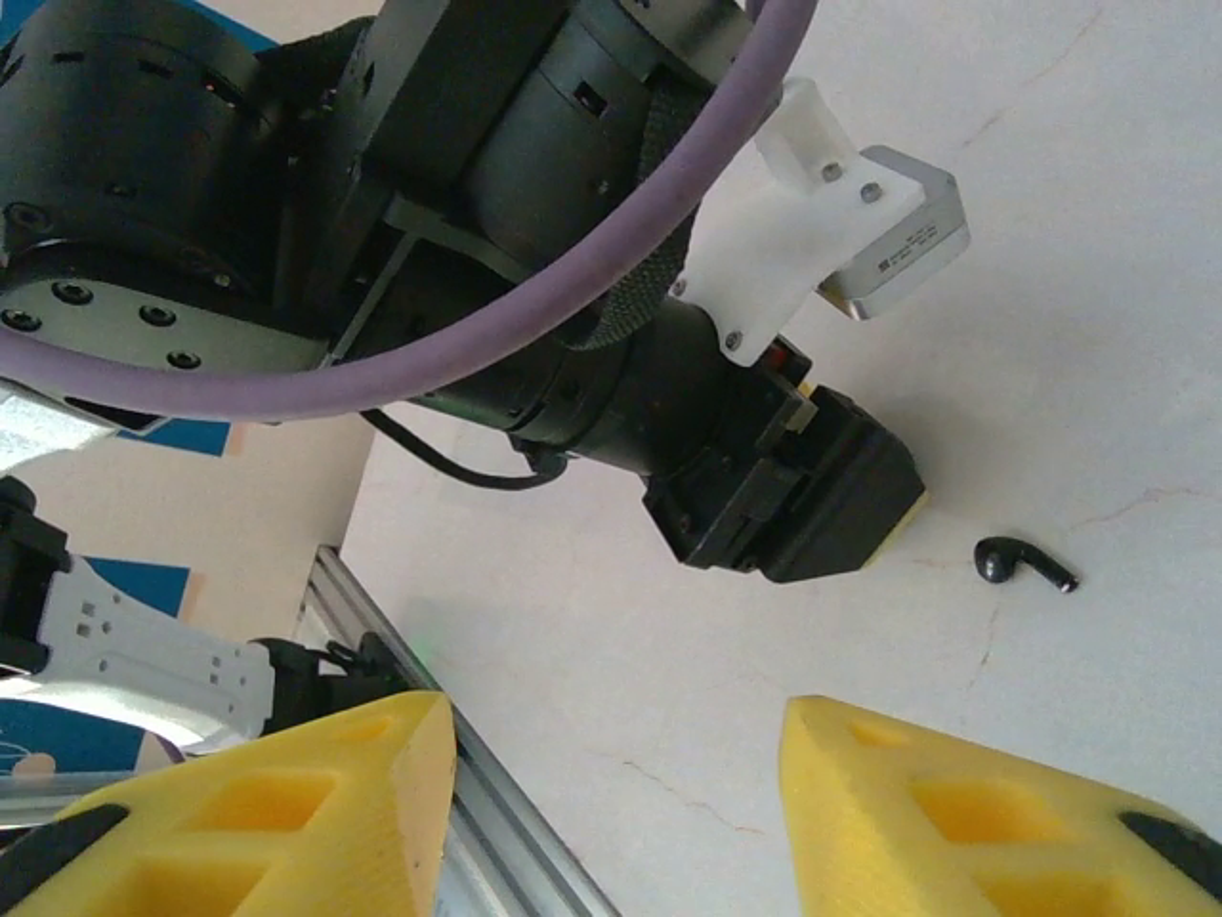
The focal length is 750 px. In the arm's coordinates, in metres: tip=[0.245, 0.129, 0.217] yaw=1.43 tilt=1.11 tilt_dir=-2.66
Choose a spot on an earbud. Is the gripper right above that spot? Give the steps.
Earbud: pixel (999, 554)
Spot straight below the gripper: (1156, 731)
Offset right in the image: about -0.031 m
Offset up in the image: about 0.057 m
Image right, in the arm's axes = (cos(yaw), sin(yaw)) = (cos(1.43), sin(1.43)) = (0.140, 0.990)
Image up, in the arm's axes = (-sin(yaw), cos(yaw)) = (-0.990, 0.140)
Move = offset right * image right + offset up * image up = -0.031 * (0.140, 0.990) + 0.057 * (-0.990, 0.140) = (-0.061, -0.023) m
New position = tip + move = (0.245, 0.129) + (-0.061, -0.023) = (0.184, 0.106) m
Distance to move = sqrt((-0.061)^2 + (-0.023)^2) = 0.065 m
Lined up (within 0.02 m)? 0.065 >= 0.02, so no
